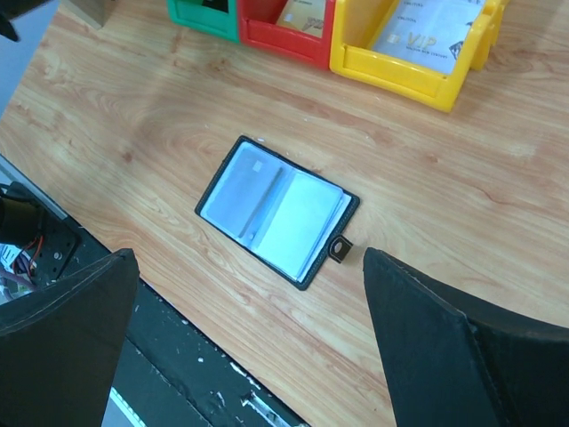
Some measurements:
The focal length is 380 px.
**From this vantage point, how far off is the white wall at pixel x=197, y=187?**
I can't find the white wall in this picture.

